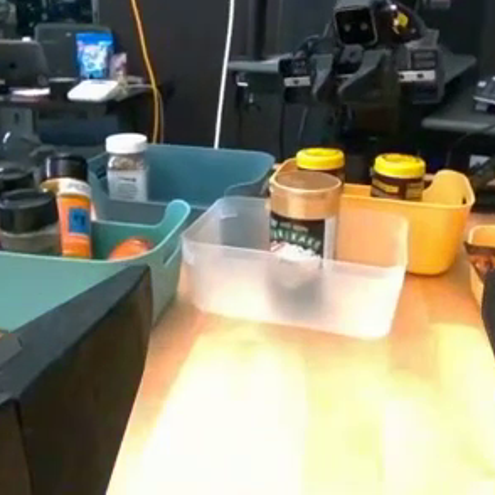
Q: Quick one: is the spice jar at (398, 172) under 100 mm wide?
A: Yes.
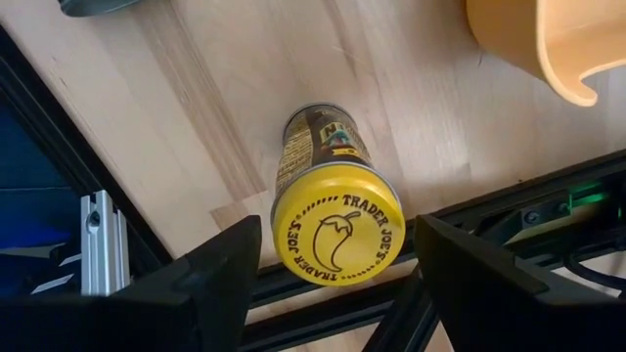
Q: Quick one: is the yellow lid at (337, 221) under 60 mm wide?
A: Yes.
